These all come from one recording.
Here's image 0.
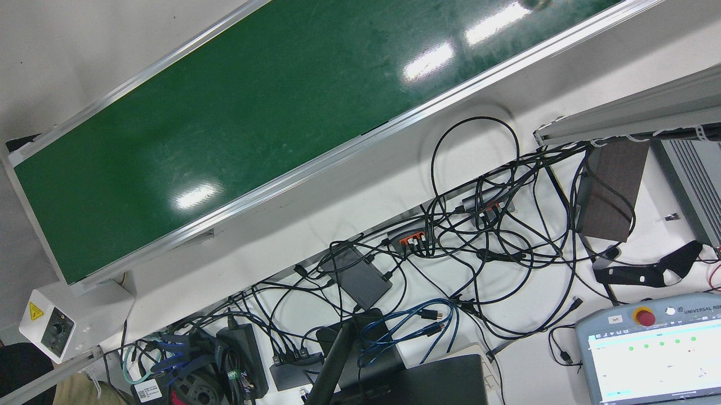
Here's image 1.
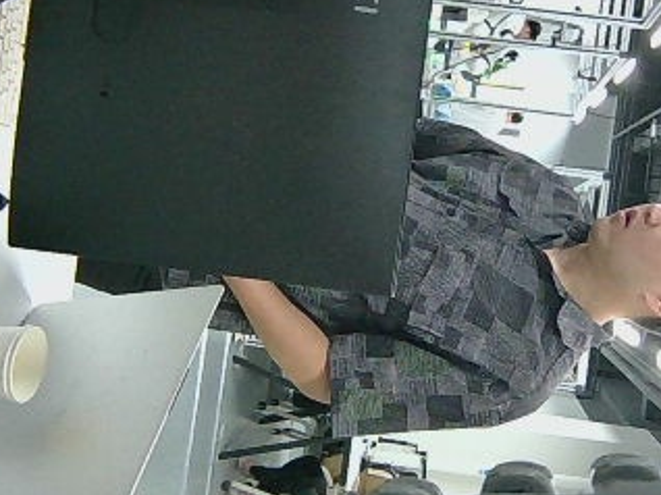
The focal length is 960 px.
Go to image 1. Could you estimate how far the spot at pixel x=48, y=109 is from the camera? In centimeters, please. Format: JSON {"estimate_cm": 81.4}
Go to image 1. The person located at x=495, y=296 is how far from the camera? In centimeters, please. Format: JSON {"estimate_cm": 115.3}
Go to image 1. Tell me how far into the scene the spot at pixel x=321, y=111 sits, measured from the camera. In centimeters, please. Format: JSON {"estimate_cm": 77.0}
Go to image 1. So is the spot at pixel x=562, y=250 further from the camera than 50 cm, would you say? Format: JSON {"estimate": true}
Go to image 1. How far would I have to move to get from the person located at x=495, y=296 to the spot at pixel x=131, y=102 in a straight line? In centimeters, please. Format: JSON {"estimate_cm": 53.4}
